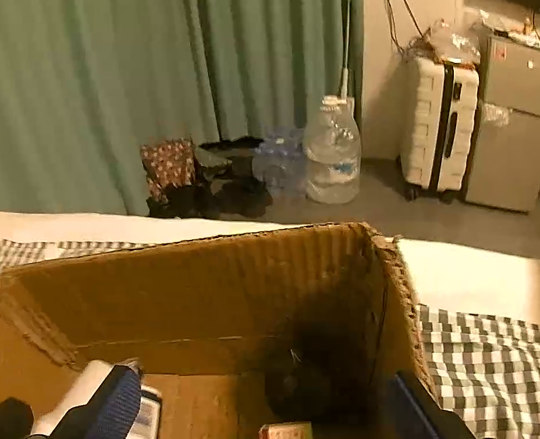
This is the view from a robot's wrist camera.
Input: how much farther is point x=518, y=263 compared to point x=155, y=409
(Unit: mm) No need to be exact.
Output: 110 mm.
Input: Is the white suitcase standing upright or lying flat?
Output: Standing upright
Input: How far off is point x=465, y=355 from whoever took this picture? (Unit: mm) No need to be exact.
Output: 250 mm.
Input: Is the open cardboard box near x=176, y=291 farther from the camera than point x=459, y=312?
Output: No.
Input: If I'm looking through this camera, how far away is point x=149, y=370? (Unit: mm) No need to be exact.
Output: 254 mm.
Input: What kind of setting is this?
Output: It is an indoor room with green curtains and a checkered cloth around the box.
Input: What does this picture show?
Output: An open cardboard box with a few items inside is in front of the camera, with a large clear plastic bottle, a white suitcase and green curtains in the room behind it.
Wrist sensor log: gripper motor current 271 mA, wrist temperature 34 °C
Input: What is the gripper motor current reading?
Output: 271 mA
